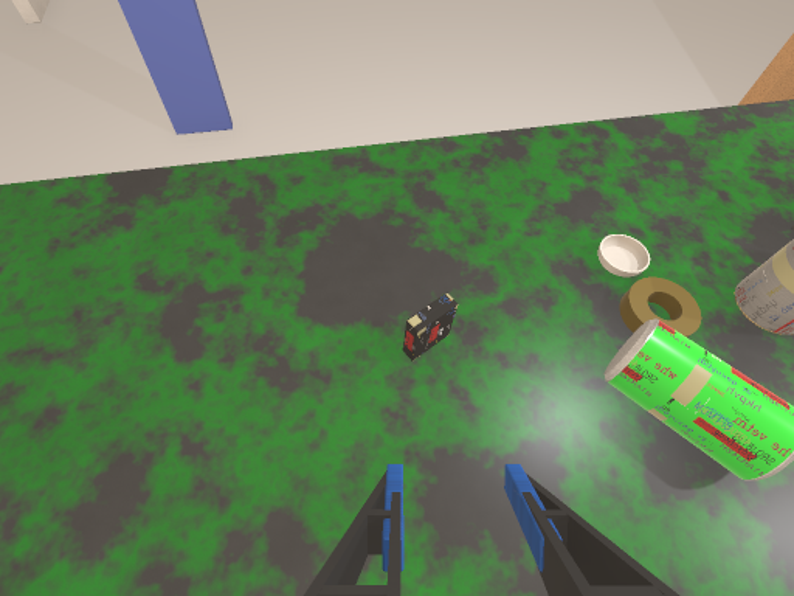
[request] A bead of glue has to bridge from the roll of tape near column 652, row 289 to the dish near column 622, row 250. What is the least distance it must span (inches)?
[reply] 0.3 inches
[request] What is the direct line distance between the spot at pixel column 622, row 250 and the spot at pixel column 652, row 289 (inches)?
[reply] 2.4 inches
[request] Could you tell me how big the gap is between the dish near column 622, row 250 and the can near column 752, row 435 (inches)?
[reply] 2.8 inches
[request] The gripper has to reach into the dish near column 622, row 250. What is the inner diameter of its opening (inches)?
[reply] 1.8 inches
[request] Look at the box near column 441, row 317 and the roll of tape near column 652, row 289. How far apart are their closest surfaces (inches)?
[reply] 6.8 inches
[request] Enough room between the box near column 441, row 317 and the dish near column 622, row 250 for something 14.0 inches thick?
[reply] no
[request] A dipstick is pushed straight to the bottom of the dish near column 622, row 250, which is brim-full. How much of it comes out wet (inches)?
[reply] 0.5 inches
